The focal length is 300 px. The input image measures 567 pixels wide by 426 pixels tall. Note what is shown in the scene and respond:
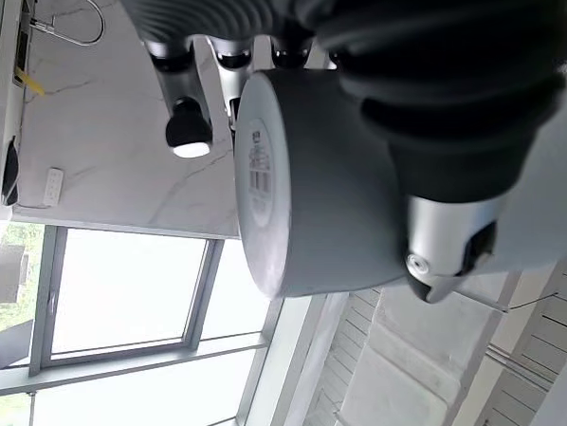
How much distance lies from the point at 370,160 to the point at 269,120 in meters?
0.033

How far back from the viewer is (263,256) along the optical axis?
0.103m

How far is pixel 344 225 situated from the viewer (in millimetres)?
83

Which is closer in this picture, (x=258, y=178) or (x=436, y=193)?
(x=436, y=193)

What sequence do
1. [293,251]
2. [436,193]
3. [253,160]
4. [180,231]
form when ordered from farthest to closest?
[180,231] → [253,160] → [293,251] → [436,193]

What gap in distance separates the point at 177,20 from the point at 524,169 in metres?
0.104

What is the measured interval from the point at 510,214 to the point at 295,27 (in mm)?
85

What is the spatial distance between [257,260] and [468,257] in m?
0.067

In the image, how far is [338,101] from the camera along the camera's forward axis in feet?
0.278

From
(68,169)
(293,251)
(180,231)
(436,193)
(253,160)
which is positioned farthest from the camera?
(180,231)

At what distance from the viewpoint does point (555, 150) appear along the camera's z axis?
8.9 centimetres

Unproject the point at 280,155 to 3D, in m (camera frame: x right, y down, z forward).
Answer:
(-0.001, -0.017, 0.087)

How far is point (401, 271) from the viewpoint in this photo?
0.295ft

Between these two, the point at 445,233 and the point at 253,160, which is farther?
the point at 253,160

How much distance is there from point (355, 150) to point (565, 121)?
6.5cm

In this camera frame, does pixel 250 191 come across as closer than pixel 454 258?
No

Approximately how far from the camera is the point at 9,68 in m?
1.042

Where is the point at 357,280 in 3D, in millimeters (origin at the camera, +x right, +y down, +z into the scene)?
(24, 22, 95)

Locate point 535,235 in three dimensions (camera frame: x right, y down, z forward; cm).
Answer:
(8.6, 0.8, 10.0)

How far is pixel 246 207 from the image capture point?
0.386 feet

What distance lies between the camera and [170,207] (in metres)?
1.982

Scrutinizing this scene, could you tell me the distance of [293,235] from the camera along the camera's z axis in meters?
0.084
